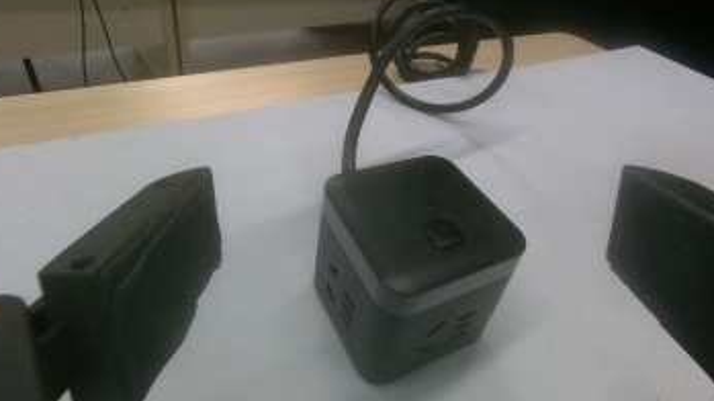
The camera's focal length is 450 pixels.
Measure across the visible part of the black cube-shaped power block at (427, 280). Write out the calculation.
Real size ~ 7.9 cm
Endpoints: (372, 169), (461, 346)
Size in pixels = sqrt((461 - 372)**2 + (346 - 169)**2) = 198 px
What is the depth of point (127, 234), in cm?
6.6
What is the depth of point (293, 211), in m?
0.233
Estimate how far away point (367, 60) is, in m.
0.437
